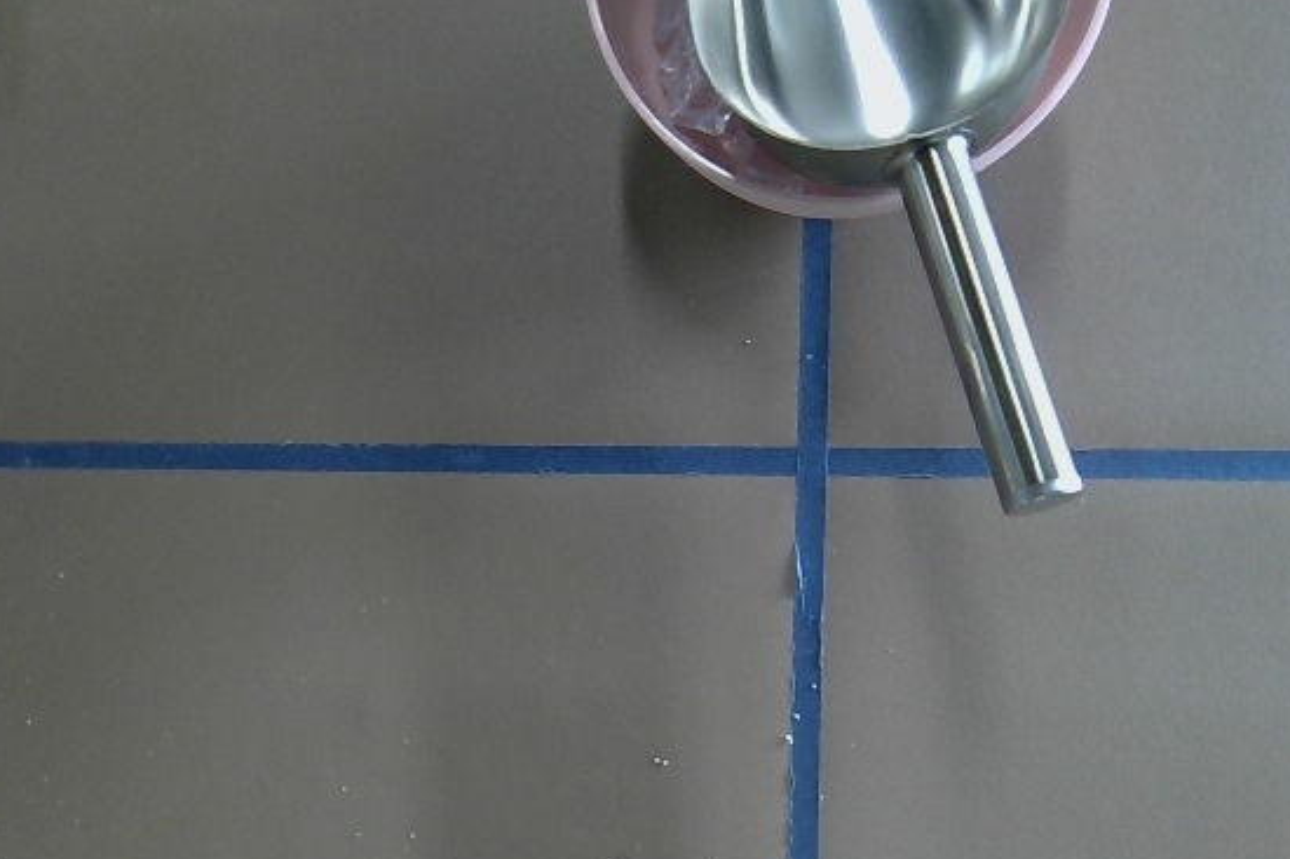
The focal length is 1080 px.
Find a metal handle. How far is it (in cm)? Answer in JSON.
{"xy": [1035, 472], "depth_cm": 25.2}
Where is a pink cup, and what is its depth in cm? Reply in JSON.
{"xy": [711, 139], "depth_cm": 33.3}
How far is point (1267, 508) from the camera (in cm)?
35.6
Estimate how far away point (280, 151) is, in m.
0.391
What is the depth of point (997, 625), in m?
0.363
